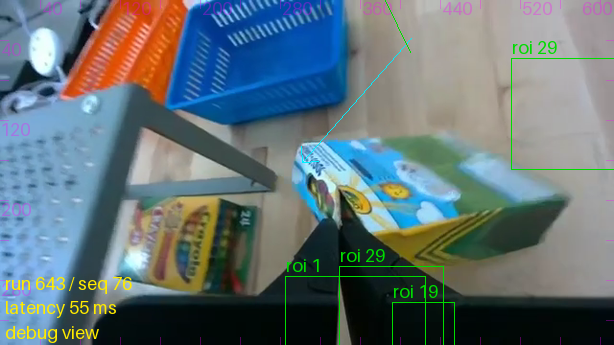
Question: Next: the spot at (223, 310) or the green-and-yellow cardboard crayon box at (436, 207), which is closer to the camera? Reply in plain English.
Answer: In this photo, of the spot at (223, 310) and the green-and-yellow cardboard crayon box at (436, 207), the one closer to the camera is the spot at (223, 310).

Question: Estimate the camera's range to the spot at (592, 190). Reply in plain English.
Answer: Relative to the camera, the spot at (592, 190) sits at a depth of 0.165 m.

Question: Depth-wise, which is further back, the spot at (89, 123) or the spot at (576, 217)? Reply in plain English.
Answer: For the spot at (89, 123) versus the spot at (576, 217), the deeper object is the spot at (576, 217).

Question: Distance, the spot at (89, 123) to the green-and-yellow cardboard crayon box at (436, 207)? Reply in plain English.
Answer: distance from the spot at (89, 123) to the green-and-yellow cardboard crayon box at (436, 207) is roughly 0.154 m

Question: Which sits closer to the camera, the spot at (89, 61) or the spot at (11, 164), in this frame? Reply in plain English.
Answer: Of the spot at (11, 164) and the spot at (89, 61), the one nearer the lens is the spot at (11, 164).

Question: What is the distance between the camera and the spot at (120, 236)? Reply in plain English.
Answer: Seen from the camera, the spot at (120, 236) lies at a depth of 0.313 m.

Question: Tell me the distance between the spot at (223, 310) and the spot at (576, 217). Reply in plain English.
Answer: The real-world distance between the spot at (223, 310) and the spot at (576, 217) is approximately 0.200 m.

